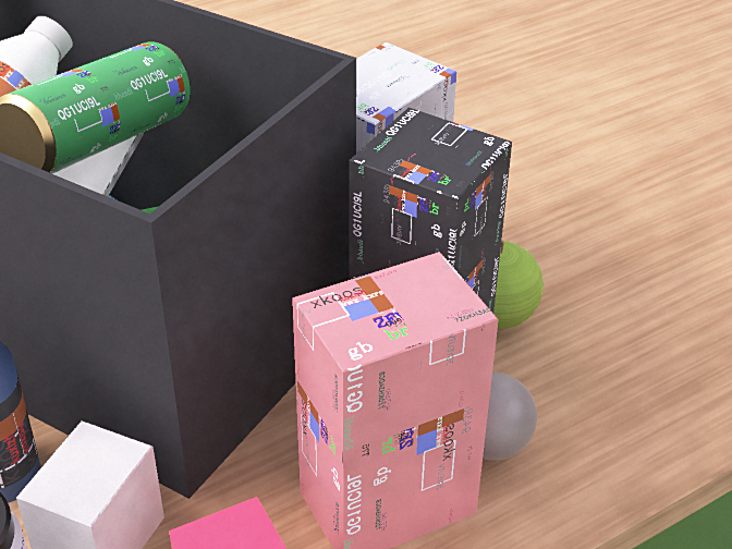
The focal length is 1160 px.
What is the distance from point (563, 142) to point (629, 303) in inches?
8.72

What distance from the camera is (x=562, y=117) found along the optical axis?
108.1 centimetres

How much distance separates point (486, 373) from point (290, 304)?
170mm

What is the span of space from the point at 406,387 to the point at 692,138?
1.800 feet

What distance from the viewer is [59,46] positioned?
0.783 m

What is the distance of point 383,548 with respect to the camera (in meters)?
0.700

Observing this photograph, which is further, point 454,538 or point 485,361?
point 454,538

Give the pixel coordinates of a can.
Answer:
(90, 107)

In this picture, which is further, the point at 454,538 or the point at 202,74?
the point at 202,74

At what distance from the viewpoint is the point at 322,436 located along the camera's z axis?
2.143 ft

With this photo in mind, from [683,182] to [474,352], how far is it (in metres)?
0.450

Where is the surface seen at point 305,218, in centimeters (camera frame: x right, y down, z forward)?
(-3.9, -3.6, 73.7)

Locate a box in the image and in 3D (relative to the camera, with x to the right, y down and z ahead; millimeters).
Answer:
(94, 493), at (-153, 123, 649)

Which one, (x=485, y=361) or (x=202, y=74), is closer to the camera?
(x=485, y=361)

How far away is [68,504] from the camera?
2.108ft

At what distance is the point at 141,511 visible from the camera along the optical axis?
68.6 cm

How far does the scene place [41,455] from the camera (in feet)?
2.486

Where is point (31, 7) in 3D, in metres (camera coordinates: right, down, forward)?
(-0.247, -0.197, 0.852)

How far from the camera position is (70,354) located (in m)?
0.710
